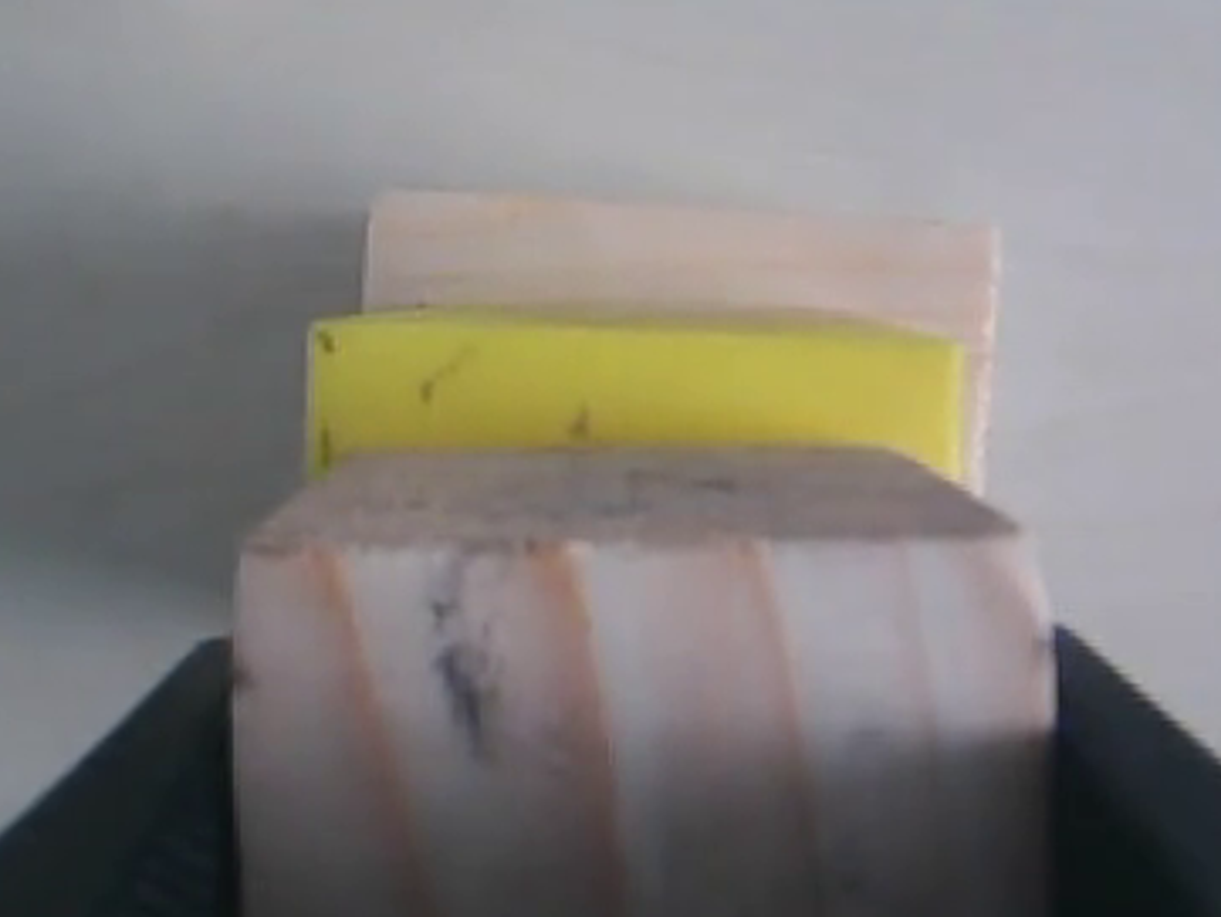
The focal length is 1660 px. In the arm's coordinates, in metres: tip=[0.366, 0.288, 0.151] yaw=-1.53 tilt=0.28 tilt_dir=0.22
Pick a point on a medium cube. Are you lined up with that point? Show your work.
Medium cube: at (644, 834)
Where the gripper would land: (635, 763)
Error right in the picture: about 0.001 m
Error up in the picture: about 0.004 m
Picture right, in the arm's axes = (cos(yaw), sin(yaw)) = (cos(-1.53), sin(-1.53)) = (0.041, -0.999)
Picture up, in the arm's axes = (-sin(yaw), cos(yaw)) = (0.999, 0.041)
Move = error right * picture right + error up * picture up = 0.001 * (0.041, -0.999) + 0.004 * (0.999, 0.041) = (0.004, -0.001) m
Goal = tip + move = (0.366, 0.288) + (0.004, -0.001) = (0.370, 0.287) m
Length of the move = sqrt(0.004^2 + (-0.001)^2) = 0.004 m
Lined up (within 0.02 m)? 0.004 < 0.02, so yes
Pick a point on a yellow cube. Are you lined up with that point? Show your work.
Yellow cube: at (627, 397)
Where the gripper would land: (635, 763)
Error right in the picture: about -0.002 m
Error up in the picture: about 0.022 m
Picture right, in the arm's axes = (cos(yaw), sin(yaw)) = (cos(-1.53), sin(-1.53)) = (0.041, -0.999)
Picture up, in the arm's axes = (-sin(yaw), cos(yaw)) = (0.999, 0.041)
Move = error right * picture right + error up * picture up = -0.002 * (0.041, -0.999) + 0.022 * (0.999, 0.041) = (0.022, 0.003) m
Goal = tip + move = (0.366, 0.288) + (0.022, 0.003) = (0.388, 0.291) m
Length of the move = sqrt(0.022^2 + 0.003^2) = 0.022 m
Lined up (within 0.02 m)? 0.022 >= 0.02, so no
